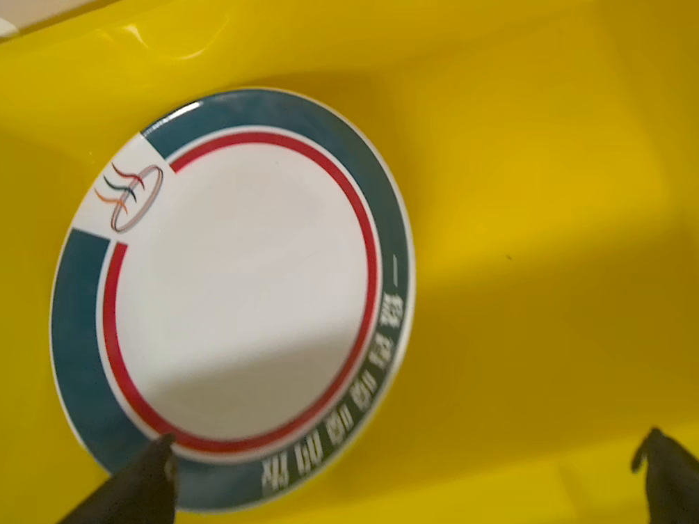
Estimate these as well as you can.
Suppose a fan blew on the teal-and-red-banded plate at [236, 277] from the side that faces away from the centre of the picture. Which way would it get pushed, left or right? Answer in JSON.
Answer: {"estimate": "right"}
Splitting the image down the middle and listing items per half, on which half's list, right or left, does the yellow plastic bin at [584, 83] appear? Answer in JSON.
Answer: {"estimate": "right"}
